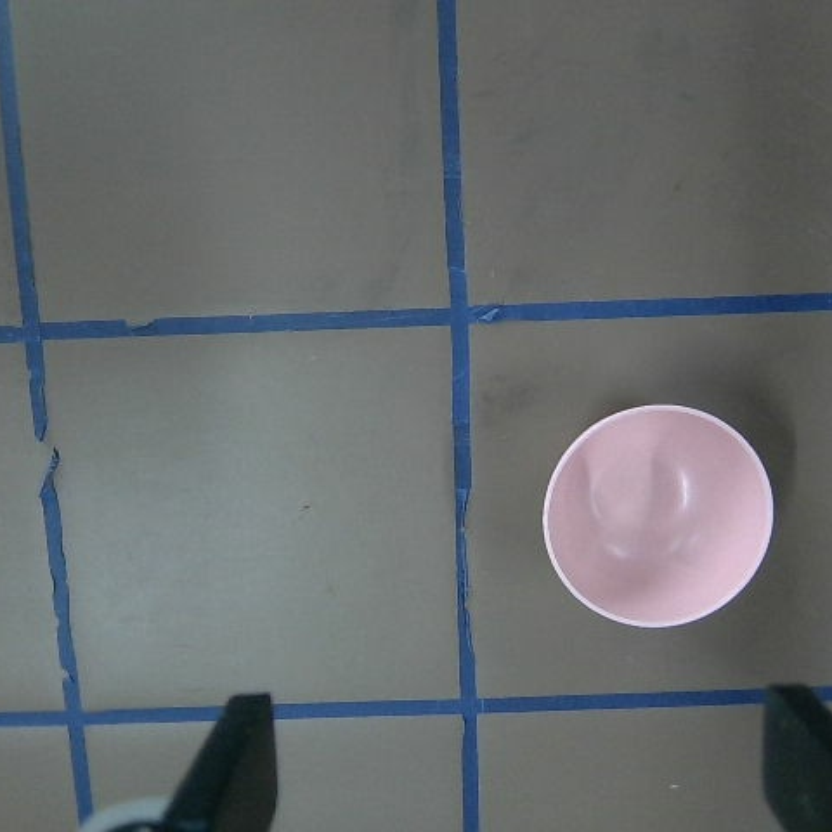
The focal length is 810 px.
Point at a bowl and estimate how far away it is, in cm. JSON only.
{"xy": [661, 501], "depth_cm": 46.9}
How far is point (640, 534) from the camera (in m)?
0.471
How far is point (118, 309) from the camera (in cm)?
45.4
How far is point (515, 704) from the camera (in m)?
0.492
